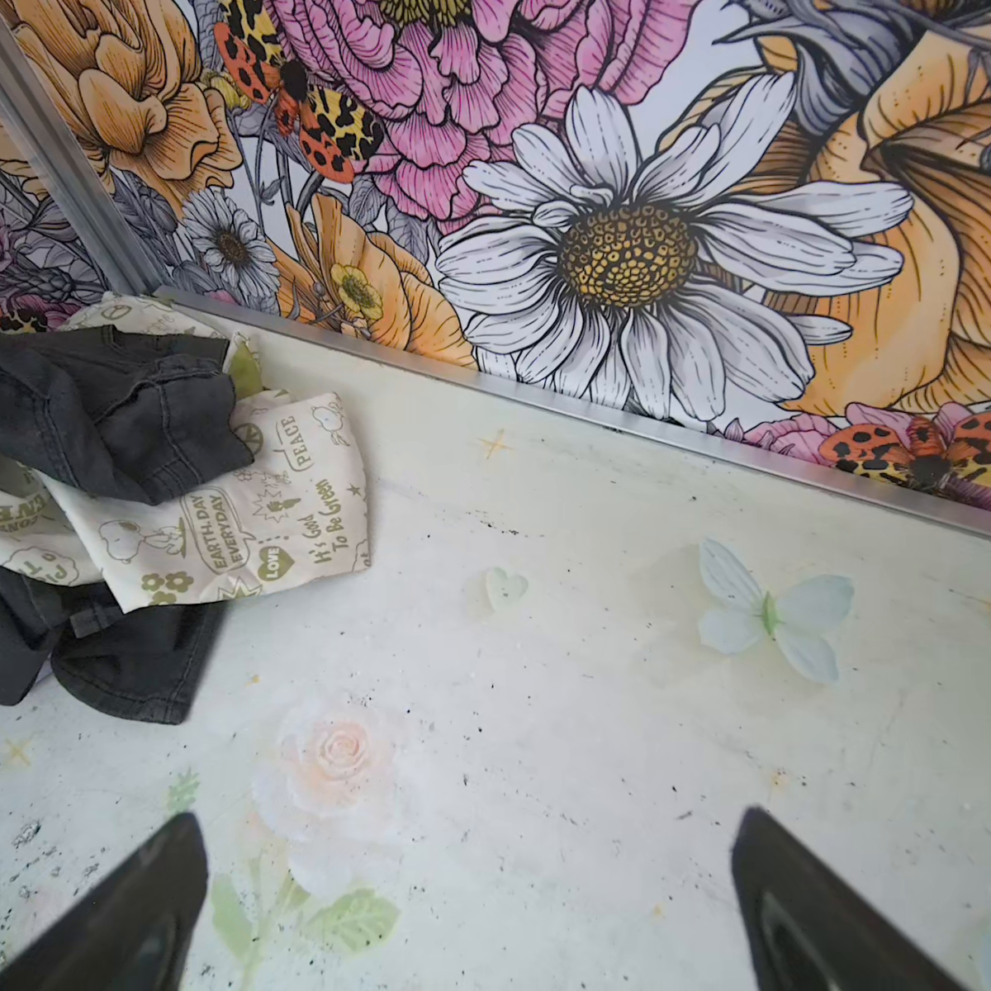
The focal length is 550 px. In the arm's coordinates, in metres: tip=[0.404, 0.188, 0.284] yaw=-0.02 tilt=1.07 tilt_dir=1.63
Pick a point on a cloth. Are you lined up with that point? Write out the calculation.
Cloth: pixel (265, 528)
Going straight down, the gripper lands at: (525, 903)
Offset right in the image ≈ -0.187 m
Offset up in the image ≈ 0.231 m
Image right, in the arm's axes = (cos(yaw), sin(yaw)) = (cos(-0.02), sin(-0.02)) = (1.000, -0.020)
Image up, in the arm's axes = (-sin(yaw), cos(yaw)) = (0.020, 1.000)
Move = offset right × image right + offset up × image up = -0.187 × (1.000, -0.020) + 0.231 × (0.020, 1.000) = (-0.182, 0.235) m
Goal = tip + move = (0.404, 0.188) + (-0.182, 0.235) = (0.222, 0.423) m
Distance to move = √((-0.182)² + 0.235²) = 0.297 m
Lined up (within 0.02 m)? 0.297 ≥ 0.02, so no
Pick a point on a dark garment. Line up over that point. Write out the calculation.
Dark garment: pixel (106, 407)
Going straight down, the gripper lands at: (525, 903)
Offset right in the image ≈ -0.279 m
Offset up in the image ≈ 0.280 m
Image right, in the arm's axes = (cos(yaw), sin(yaw)) = (cos(-0.02), sin(-0.02)) = (1.000, -0.020)
Image up, in the arm's axes = (-sin(yaw), cos(yaw)) = (0.020, 1.000)
Move = offset right × image right + offset up × image up = -0.279 × (1.000, -0.020) + 0.280 × (0.020, 1.000) = (-0.273, 0.286) m
Goal = tip + move = (0.404, 0.188) + (-0.273, 0.286) = (0.131, 0.474) m
Distance to move = √((-0.273)² + 0.286²) = 0.395 m
Already lined up (within 0.02 m)? 0.395 ≥ 0.02, so no
